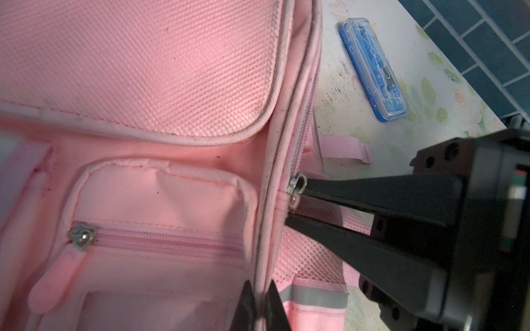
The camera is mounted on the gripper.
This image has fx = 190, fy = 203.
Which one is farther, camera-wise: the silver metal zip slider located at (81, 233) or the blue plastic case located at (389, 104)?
I'd go with the blue plastic case.

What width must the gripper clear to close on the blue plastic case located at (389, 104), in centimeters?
It measures about 4.9 cm.

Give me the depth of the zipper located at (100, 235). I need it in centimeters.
The depth is 9.9 cm.

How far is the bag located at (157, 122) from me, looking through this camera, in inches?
3.5 in from the camera.

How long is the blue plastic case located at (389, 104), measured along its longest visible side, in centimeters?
Maybe 16.1 cm.

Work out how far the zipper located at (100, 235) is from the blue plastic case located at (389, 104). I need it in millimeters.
Best guess: 345 mm.

